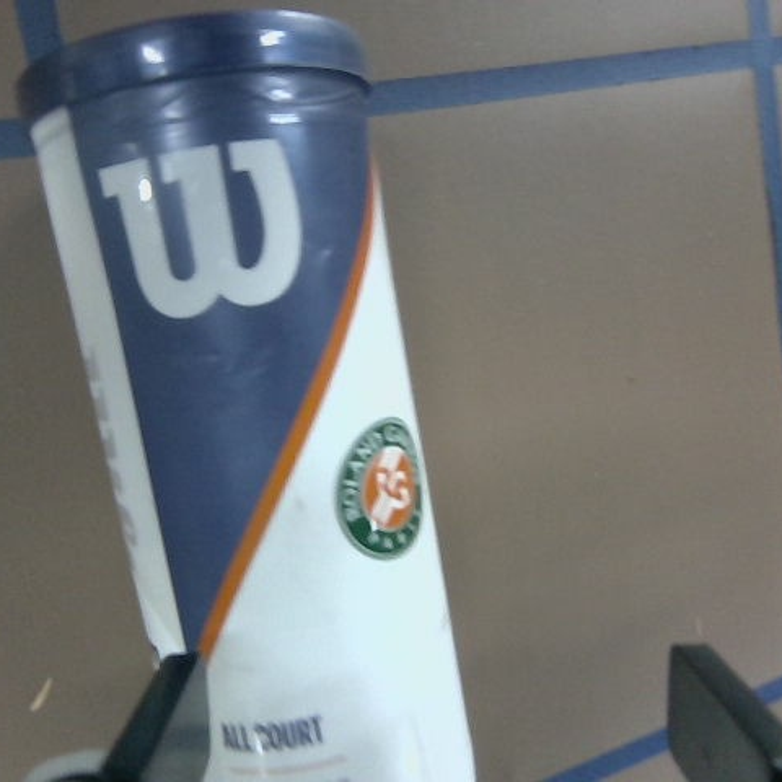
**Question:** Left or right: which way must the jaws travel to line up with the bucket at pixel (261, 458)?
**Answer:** left

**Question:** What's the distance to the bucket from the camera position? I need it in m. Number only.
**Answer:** 0.155

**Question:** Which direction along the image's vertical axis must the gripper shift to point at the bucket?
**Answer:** up

